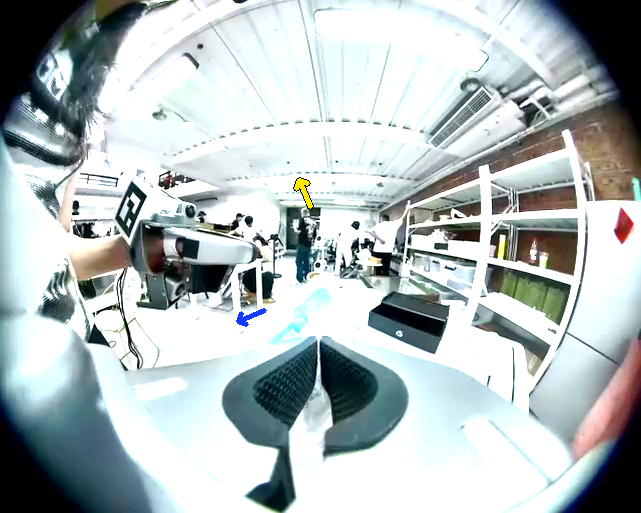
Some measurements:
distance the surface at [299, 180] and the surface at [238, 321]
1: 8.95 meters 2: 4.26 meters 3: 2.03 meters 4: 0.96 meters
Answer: 2
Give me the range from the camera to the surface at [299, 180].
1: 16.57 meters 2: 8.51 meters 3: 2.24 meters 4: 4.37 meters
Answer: 4
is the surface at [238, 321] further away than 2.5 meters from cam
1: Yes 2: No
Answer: 2
